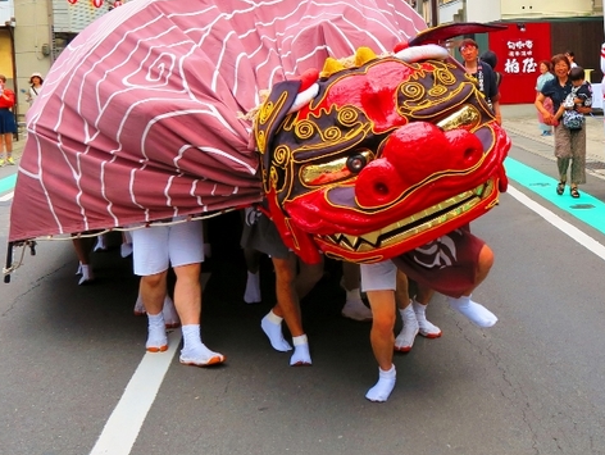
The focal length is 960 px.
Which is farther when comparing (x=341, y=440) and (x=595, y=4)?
(x=595, y=4)

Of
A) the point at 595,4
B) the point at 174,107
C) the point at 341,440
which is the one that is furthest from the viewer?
the point at 595,4

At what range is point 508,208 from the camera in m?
12.0

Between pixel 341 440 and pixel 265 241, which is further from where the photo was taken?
pixel 265 241

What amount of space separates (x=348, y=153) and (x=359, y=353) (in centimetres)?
186

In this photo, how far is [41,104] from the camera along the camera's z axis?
6.79m

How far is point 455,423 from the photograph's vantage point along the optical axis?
5026 mm

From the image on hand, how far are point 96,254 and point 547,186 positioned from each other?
713cm

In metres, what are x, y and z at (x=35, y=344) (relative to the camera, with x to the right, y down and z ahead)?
(-1.88, 0.82, 6.86)

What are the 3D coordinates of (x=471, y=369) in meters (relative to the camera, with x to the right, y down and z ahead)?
(1.04, 0.88, 5.90)

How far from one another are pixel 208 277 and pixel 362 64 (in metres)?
3.88

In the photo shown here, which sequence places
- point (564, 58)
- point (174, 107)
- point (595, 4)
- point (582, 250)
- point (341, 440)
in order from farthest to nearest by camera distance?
point (595, 4), point (564, 58), point (582, 250), point (174, 107), point (341, 440)

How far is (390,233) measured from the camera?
493 cm

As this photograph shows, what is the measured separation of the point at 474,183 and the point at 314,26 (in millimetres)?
2379

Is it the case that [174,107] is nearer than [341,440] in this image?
No

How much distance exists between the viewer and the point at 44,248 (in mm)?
10496

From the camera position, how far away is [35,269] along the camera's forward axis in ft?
30.7

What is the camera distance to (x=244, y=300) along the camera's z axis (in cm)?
785

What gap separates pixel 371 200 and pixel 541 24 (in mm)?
25810

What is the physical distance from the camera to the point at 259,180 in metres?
5.70

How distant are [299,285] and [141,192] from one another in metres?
1.22

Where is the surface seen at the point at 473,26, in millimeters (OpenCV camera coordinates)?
(994, -1169, 5519)

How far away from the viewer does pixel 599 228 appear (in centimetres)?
1048
